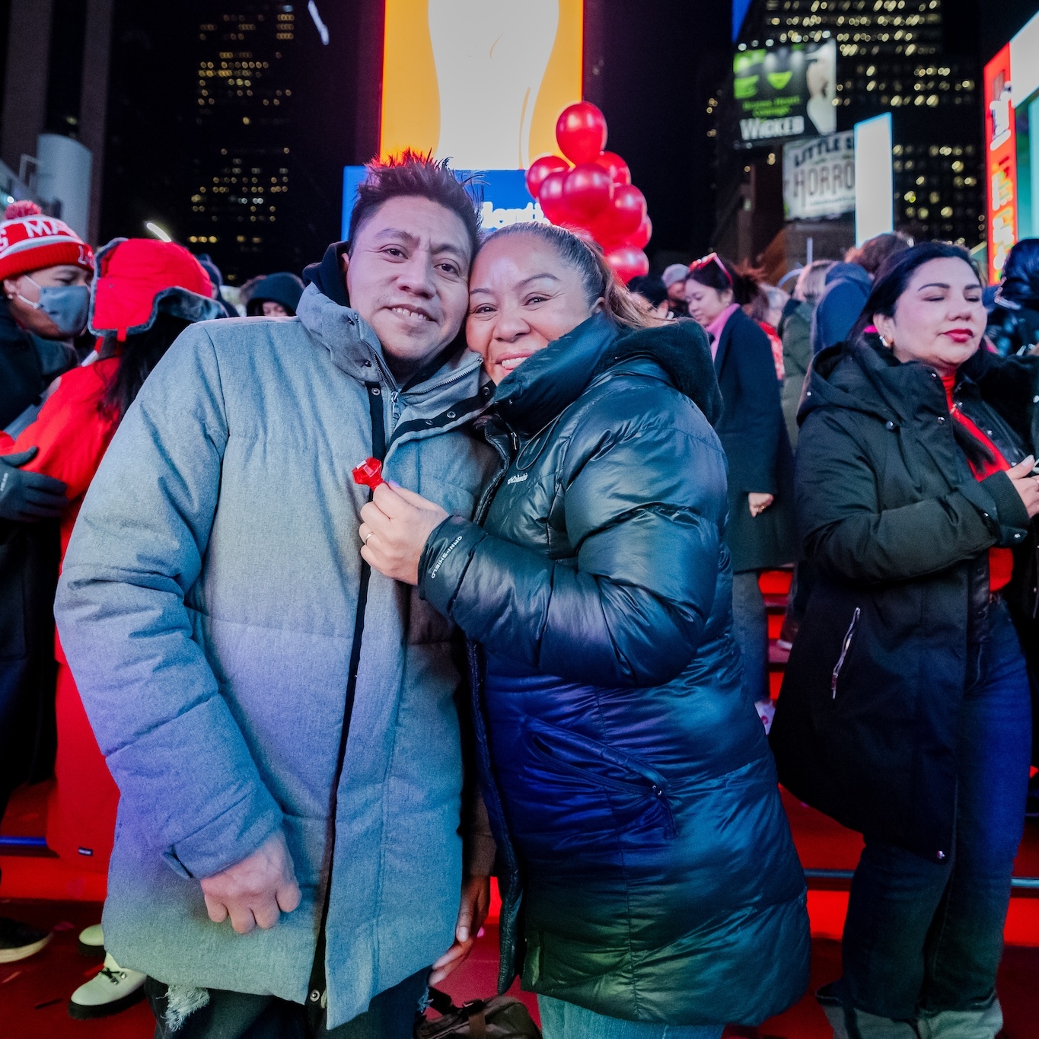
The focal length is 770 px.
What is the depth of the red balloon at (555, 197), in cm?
579.7
